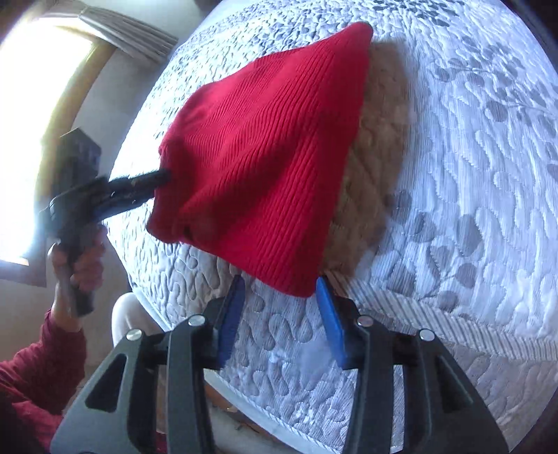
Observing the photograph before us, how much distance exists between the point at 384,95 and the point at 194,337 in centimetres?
22.7

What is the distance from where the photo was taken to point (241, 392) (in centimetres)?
18.8

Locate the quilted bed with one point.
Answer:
(471,196)

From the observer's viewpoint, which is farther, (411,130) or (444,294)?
(411,130)

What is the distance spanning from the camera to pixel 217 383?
20.6cm

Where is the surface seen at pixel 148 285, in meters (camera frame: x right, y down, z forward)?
(-0.215, 0.090, 0.294)

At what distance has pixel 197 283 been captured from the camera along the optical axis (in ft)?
0.75

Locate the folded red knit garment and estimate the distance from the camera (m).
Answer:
[265,154], 0.145 m

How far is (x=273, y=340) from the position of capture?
0.562 feet

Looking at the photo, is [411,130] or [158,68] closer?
[411,130]

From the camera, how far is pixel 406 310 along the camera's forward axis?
0.388 ft

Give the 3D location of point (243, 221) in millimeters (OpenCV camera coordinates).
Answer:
(-28, -7, 165)

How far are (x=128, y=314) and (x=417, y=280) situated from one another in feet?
1.42

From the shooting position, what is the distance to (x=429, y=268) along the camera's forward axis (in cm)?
11.6

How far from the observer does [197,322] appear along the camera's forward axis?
7.8 centimetres

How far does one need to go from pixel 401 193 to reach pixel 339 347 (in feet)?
0.38

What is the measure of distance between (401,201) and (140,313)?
0.42 metres

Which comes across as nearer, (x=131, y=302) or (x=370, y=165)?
(x=370, y=165)

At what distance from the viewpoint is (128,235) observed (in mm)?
362
